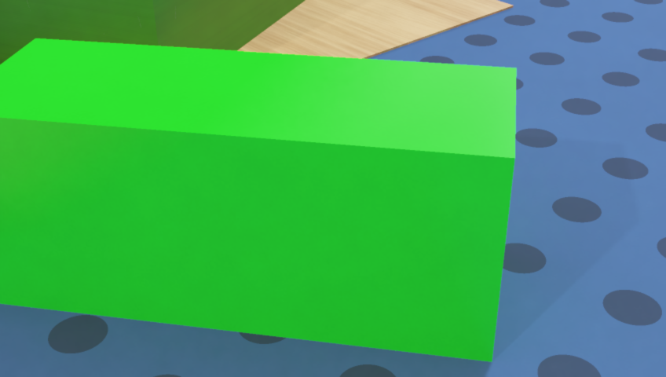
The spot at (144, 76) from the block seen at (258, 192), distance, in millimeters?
49mm
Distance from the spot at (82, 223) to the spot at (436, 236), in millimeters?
89mm
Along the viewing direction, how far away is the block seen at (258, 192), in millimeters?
199mm
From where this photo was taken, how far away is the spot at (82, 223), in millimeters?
214mm
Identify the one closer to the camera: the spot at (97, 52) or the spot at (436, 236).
the spot at (436, 236)
